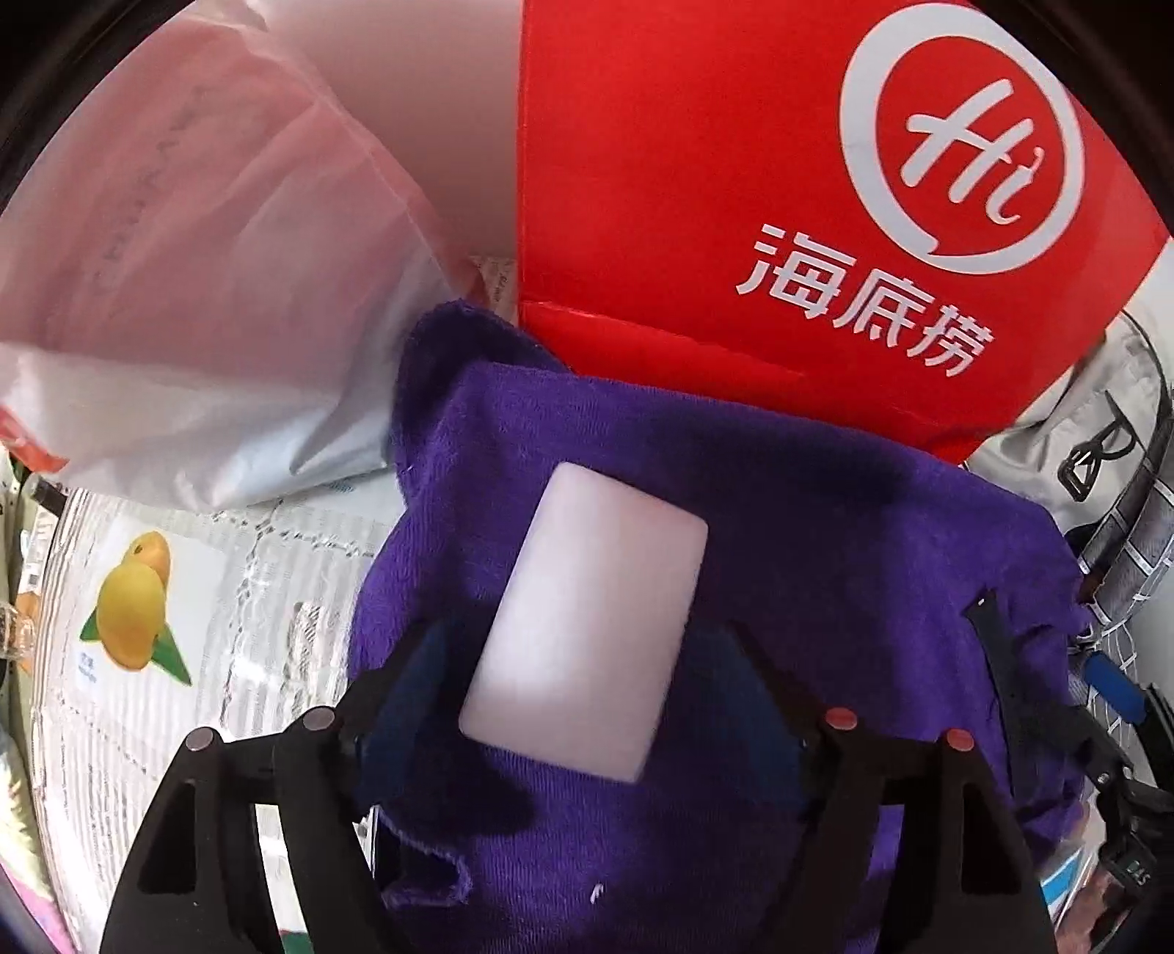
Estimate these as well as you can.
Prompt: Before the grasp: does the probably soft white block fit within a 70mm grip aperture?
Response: yes

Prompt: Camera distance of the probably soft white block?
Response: About 113mm.

